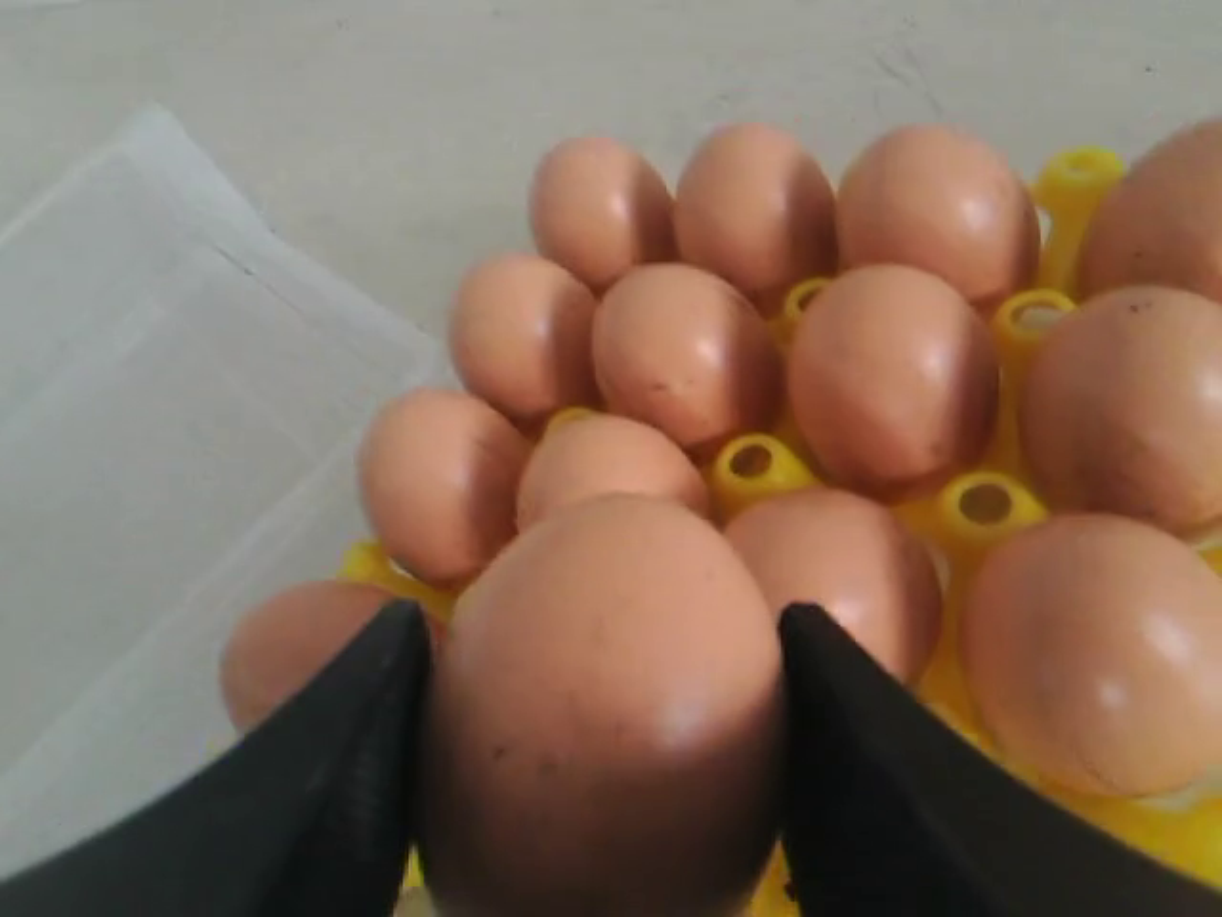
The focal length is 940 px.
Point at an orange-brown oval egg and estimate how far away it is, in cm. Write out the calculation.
Pixel: (443, 459)
Opposite edges: (381, 540), (502, 418)
Span in pixels = √((502 − 381)² + (540 − 418)²) = 172 px
Actual span ≈ 4.0 cm
Depth = focal length × actual span ÷ span in pixels = 940 × 4.0 ÷ 172 = 21.9 cm
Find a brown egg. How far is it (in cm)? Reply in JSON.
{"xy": [600, 772], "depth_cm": 8.8}
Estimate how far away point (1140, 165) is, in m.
0.202
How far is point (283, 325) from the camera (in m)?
0.382
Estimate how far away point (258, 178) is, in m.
0.468
